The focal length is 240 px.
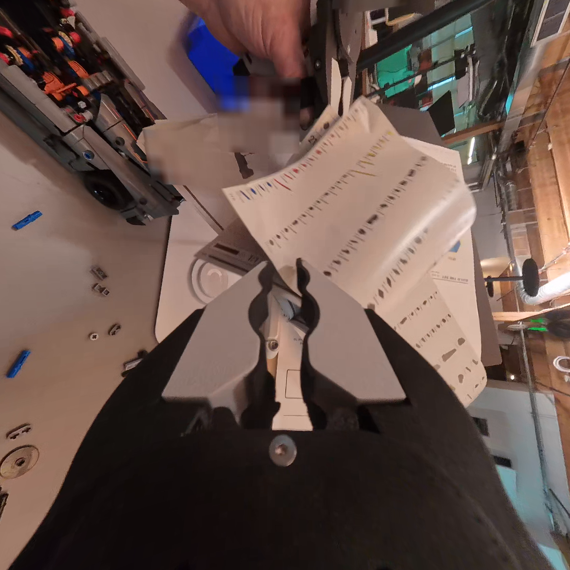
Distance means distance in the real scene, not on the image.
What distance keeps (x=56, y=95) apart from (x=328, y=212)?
274mm

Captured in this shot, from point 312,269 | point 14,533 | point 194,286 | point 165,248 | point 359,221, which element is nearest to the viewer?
point 312,269

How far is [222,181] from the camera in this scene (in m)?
0.262

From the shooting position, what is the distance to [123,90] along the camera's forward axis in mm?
241

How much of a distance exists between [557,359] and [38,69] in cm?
687.5

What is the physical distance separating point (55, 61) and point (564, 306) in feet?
18.379

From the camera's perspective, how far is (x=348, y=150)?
0.691 feet

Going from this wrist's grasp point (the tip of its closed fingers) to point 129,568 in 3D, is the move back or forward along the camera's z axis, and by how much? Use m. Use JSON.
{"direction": "back", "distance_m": 0.116}

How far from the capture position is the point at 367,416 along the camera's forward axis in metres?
0.061

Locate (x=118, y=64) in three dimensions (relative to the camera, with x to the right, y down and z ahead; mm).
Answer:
(-179, -237, 257)

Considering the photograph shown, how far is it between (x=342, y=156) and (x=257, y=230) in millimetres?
110

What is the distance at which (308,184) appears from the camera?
19.0 cm

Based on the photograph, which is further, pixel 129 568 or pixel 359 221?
pixel 359 221

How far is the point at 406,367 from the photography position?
0.072 m

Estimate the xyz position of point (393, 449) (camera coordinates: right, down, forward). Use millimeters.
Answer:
(23, 34, 50)

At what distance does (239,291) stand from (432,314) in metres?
0.302

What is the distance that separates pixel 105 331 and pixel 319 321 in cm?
29.2

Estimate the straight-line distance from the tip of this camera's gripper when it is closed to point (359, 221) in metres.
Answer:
0.072

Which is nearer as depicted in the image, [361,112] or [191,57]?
[361,112]

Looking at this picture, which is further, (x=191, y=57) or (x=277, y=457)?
(x=191, y=57)

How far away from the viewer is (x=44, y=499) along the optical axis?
0.226 meters

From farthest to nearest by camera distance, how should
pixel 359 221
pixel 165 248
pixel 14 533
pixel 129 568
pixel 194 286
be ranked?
1. pixel 194 286
2. pixel 165 248
3. pixel 14 533
4. pixel 359 221
5. pixel 129 568

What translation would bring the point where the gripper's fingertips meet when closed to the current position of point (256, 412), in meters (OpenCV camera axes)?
(-0.029, 0.145, 0.090)

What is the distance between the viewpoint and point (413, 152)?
0.219 metres

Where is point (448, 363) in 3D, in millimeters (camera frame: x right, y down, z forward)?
(214, 102, 313)

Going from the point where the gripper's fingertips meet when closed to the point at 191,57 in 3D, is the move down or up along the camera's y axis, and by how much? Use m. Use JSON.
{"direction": "up", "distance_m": 0.359}

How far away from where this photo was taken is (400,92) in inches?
108.98
